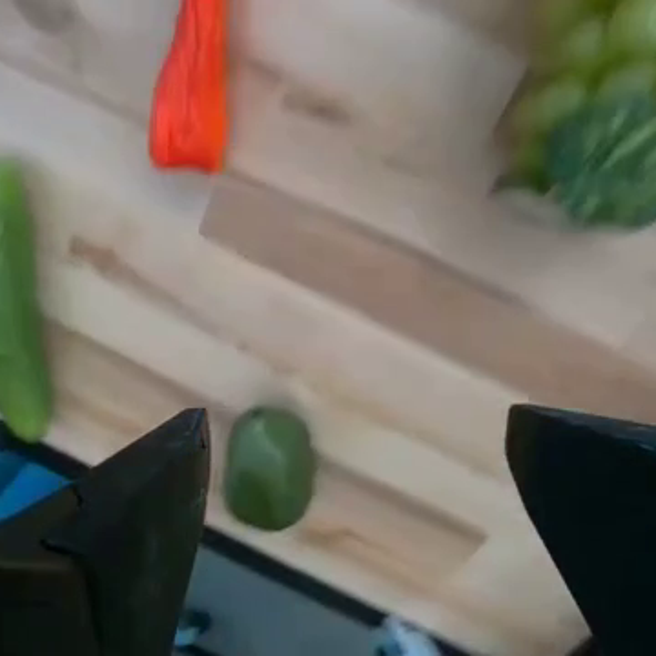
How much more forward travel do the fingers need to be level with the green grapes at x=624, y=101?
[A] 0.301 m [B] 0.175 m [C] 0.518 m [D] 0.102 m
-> D
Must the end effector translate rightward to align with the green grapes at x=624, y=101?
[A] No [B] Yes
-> B
